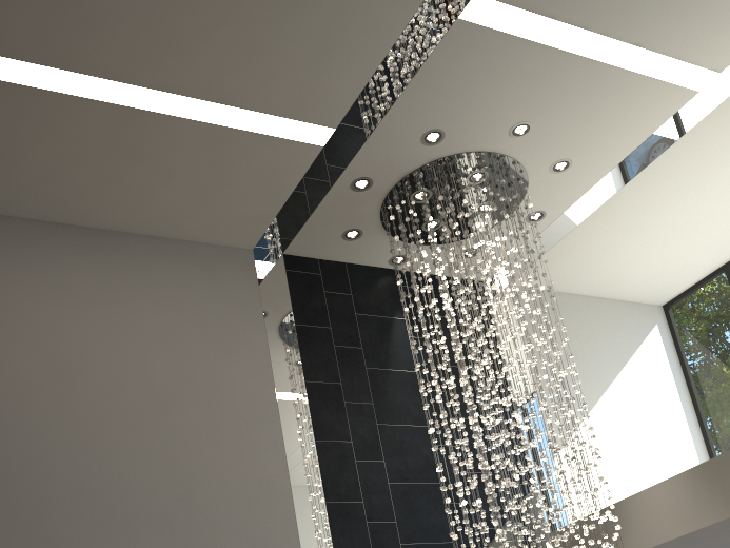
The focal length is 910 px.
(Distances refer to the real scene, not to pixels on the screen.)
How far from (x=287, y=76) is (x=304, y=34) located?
1.22 feet

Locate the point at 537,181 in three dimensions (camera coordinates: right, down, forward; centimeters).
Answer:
(149, -75, 836)

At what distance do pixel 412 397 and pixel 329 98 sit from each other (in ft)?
9.30

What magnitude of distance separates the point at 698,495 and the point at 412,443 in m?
2.44

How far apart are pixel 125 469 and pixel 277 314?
6.94ft

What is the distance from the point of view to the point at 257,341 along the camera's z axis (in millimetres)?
7870

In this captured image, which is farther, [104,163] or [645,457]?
[645,457]

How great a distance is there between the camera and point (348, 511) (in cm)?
739

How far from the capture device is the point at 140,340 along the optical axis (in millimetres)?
7306

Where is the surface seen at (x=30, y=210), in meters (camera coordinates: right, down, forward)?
(-2.63, -0.49, 7.33)

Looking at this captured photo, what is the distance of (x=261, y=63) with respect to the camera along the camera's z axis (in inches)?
258

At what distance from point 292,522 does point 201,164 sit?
9.38ft

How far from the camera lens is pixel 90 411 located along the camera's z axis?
6.75m

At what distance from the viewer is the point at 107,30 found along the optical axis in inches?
238

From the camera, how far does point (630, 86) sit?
7527mm

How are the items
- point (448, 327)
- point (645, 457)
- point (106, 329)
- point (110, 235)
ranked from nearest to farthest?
point (106, 329) < point (110, 235) < point (448, 327) < point (645, 457)

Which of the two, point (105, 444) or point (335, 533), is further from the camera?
point (335, 533)

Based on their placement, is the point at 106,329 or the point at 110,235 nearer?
the point at 106,329

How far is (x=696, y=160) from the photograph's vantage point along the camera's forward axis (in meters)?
8.56

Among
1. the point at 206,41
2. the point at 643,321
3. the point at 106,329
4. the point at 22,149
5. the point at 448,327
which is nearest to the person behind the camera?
the point at 206,41

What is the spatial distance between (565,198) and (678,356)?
3134mm

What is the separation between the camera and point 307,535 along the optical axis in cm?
708

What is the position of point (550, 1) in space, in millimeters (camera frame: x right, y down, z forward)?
(1204, -1722, 6624)
